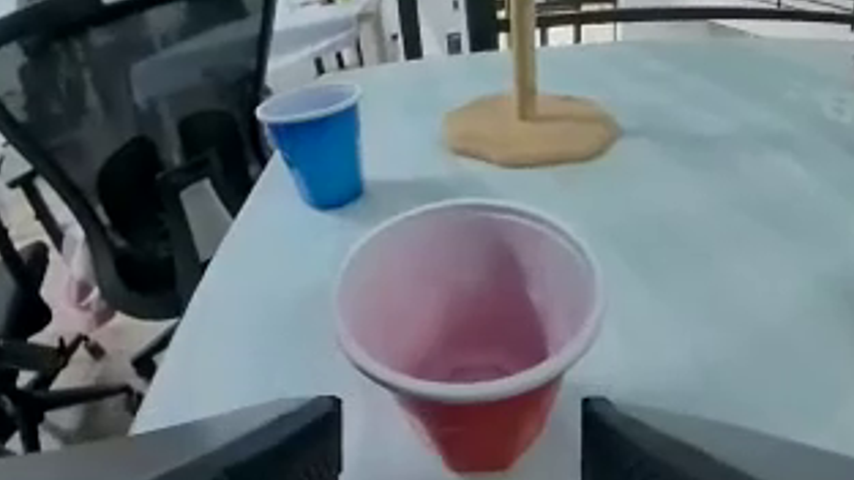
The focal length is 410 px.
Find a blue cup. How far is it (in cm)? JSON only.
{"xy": [312, 124], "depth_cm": 26.2}
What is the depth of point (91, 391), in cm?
86.2
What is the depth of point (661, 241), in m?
0.23
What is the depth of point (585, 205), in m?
0.27
